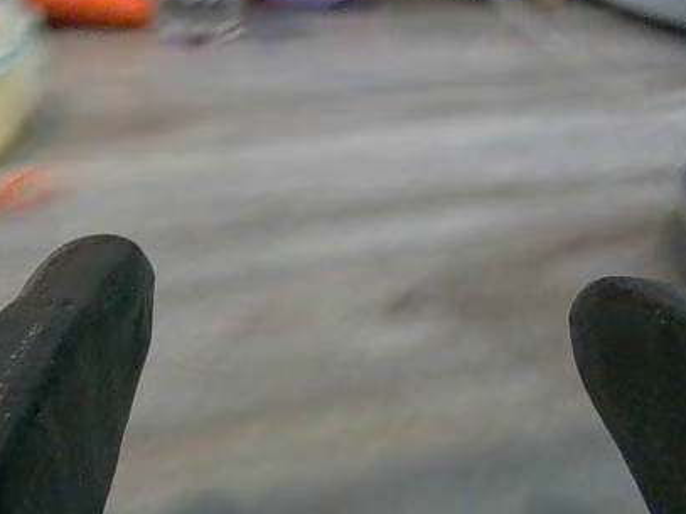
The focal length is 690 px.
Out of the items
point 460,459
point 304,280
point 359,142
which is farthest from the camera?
point 359,142

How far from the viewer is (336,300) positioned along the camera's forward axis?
8.71 inches

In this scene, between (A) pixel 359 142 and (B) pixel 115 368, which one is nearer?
(B) pixel 115 368

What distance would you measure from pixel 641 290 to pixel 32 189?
235 mm

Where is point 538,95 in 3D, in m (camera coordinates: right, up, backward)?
(0.119, 0.098, -0.417)

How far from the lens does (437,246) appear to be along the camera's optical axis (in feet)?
0.84

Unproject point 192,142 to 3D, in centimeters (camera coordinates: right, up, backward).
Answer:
(-6.9, 5.3, -31.6)

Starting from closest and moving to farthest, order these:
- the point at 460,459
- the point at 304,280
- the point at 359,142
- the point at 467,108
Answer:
the point at 460,459
the point at 304,280
the point at 359,142
the point at 467,108

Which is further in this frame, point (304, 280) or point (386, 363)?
point (304, 280)

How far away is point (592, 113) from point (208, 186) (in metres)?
0.24

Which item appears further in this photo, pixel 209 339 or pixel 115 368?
pixel 209 339

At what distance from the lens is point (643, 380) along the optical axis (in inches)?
3.53

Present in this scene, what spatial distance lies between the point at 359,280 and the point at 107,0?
0.34m

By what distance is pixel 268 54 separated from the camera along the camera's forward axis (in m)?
0.44

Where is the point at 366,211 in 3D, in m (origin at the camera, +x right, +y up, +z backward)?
(0.009, 0.018, -0.273)

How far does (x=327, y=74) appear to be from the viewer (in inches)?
16.44

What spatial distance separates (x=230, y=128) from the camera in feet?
1.09

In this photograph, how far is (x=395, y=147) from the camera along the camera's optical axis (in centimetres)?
33.1

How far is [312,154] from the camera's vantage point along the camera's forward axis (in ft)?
1.03

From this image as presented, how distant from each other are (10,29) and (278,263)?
0.17m

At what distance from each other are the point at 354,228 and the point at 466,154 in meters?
0.10

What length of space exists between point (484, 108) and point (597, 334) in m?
0.30

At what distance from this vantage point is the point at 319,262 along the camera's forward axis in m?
0.24
